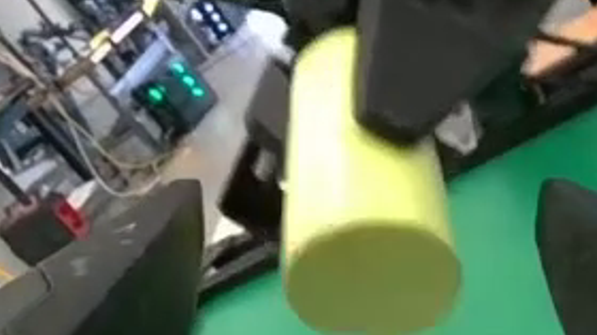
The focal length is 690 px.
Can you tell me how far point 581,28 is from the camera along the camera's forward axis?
64.3 centimetres

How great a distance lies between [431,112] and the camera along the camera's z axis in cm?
12.6

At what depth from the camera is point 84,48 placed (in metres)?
4.872

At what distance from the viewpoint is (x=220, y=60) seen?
533.7 cm

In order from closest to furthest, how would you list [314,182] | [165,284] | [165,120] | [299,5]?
[165,284]
[314,182]
[299,5]
[165,120]

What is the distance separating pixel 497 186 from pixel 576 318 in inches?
18.78

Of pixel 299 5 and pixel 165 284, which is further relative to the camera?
pixel 299 5

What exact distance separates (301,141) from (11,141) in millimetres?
4865

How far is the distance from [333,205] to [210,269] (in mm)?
632

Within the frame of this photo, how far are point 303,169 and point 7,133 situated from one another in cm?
486.2

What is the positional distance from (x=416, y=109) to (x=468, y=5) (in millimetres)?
36

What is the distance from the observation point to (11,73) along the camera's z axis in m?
4.537

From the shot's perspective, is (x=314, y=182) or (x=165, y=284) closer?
(x=165, y=284)

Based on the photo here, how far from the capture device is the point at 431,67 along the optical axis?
13.1 centimetres

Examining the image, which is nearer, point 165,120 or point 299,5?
point 299,5

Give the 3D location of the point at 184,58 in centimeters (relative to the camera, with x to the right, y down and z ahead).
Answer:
(-84.9, -81.6, 509.7)

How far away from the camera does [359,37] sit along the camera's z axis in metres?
0.137

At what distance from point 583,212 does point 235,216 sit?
0.165 meters

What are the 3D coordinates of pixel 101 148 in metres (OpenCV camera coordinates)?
(-1.348, -0.140, 4.736)

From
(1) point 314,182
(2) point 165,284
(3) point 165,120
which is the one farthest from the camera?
(3) point 165,120

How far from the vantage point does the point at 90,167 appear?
469.7 cm

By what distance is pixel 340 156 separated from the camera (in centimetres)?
12.6

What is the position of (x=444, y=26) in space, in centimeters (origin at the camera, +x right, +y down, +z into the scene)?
(3.0, -2.9, 13.8)
